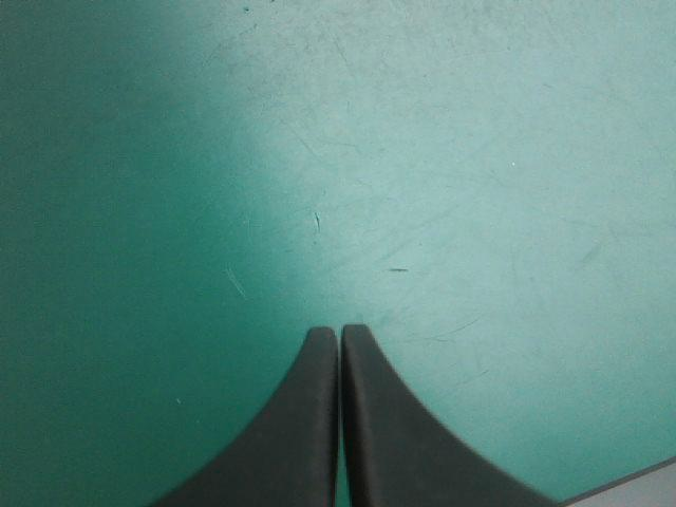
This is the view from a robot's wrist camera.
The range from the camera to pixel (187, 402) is 26 cm.
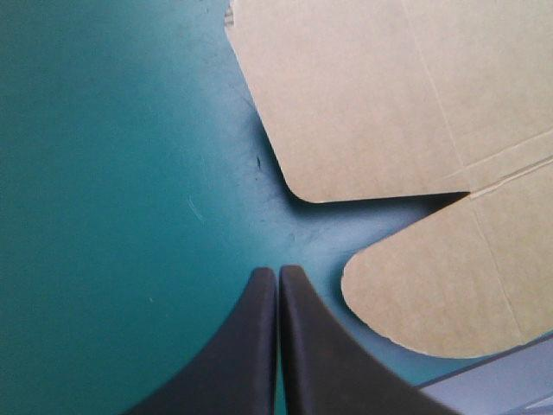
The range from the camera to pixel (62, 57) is 31 cm.
